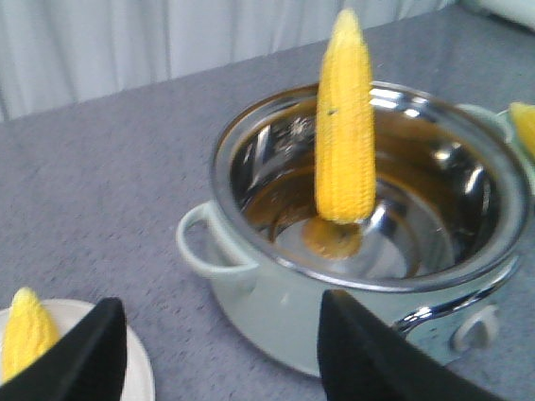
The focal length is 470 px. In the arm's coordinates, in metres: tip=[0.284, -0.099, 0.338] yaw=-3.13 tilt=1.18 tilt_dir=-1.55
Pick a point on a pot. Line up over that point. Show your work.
Pot: pixel (424, 262)
Going straight down, the gripper lands: below the image
Gap right in the image ≈ 0.175 m
Gap up in the image ≈ 0.191 m
Image right, in the arm's axes = (cos(yaw), sin(yaw)) = (cos(-3.13), sin(-3.13)) = (-1.000, -0.012)
Image up, in the arm's axes = (-sin(yaw), cos(yaw)) = (0.012, -1.000)
Move = gap right · image right + gap up · image up = 0.175 · (-1.000, -0.012) + 0.191 · (0.012, -1.000) = (-0.173, -0.193) m
Goal = tip + move = (0.284, -0.099) + (-0.173, -0.193) = (0.111, -0.292) m
Distance to move = √((-0.173)² + (-0.193)²) = 0.259 m
Lined up before the move (within 0.02 m)? 0.259 ≥ 0.02, so no
